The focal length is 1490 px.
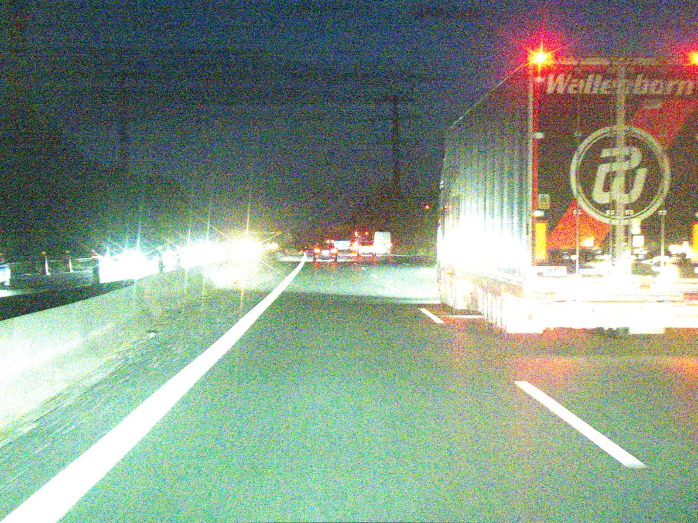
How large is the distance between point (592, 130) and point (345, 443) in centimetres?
878

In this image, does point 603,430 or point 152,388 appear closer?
point 603,430

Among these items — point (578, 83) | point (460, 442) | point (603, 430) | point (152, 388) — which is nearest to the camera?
point (460, 442)

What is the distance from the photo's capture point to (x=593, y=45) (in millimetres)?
18972

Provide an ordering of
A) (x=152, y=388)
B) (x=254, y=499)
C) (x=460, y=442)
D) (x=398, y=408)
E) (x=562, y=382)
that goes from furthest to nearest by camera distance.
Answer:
1. (x=562, y=382)
2. (x=152, y=388)
3. (x=398, y=408)
4. (x=460, y=442)
5. (x=254, y=499)

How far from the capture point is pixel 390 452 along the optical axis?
11.1 m

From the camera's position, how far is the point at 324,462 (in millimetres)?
10414

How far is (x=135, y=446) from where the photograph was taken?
11280 millimetres

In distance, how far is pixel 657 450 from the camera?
11.3m

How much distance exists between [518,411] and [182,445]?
3.72 meters

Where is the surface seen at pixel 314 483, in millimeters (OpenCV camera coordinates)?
(-222, 1411, 9544)

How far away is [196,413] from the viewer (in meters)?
13.5

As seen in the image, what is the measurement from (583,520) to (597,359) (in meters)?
11.7

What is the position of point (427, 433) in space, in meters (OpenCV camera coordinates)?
(0.65, 1.41, 12.35)

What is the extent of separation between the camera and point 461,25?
1900 cm

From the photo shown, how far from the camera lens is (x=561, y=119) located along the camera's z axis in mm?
19057

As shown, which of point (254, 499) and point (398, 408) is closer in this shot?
point (254, 499)

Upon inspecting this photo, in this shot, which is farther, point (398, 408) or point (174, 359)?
point (174, 359)

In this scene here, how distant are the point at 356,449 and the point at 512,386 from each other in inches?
208

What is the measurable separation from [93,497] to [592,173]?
37.5ft

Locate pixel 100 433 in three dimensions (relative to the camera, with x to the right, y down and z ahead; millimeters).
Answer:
(-1990, 1374, 11989)

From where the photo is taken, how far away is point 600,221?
62.5 ft

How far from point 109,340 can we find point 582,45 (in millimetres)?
7170
